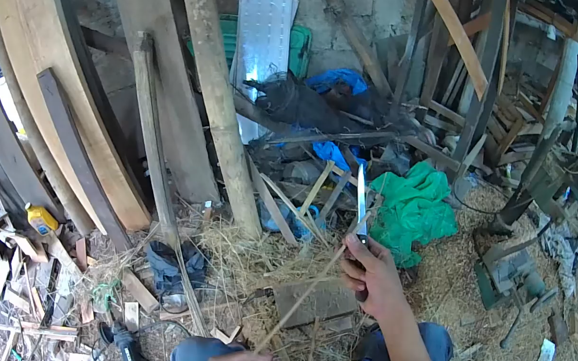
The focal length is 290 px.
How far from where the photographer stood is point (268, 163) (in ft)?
3.993

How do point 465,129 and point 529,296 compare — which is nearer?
point 529,296

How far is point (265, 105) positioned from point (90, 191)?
0.698 metres

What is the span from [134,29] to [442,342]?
1.099 metres

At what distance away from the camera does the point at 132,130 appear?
1291 mm

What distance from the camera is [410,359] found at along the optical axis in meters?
0.306

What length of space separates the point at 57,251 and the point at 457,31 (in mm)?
1769

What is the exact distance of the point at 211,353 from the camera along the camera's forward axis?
414 millimetres

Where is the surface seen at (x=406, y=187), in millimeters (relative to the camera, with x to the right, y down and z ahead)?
(382, 17, 898)

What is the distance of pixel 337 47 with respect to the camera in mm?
1304

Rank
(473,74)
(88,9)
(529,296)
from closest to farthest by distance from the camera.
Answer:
(529,296)
(473,74)
(88,9)

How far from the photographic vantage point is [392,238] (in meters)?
0.907

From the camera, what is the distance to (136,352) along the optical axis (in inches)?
29.06

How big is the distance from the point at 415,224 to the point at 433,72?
0.816 meters

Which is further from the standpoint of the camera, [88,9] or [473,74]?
[88,9]

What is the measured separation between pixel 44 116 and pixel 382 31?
4.758 ft

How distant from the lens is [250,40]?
3.642 feet

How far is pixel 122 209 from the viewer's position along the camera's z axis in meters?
0.985

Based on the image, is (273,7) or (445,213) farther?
(273,7)

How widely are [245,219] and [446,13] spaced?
0.979m

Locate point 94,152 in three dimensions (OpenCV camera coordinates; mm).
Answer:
(-642, -111, 822)

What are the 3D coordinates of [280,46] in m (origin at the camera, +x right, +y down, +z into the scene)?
(-0.032, -0.558, 1.131)

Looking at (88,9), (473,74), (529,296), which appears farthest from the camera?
(88,9)
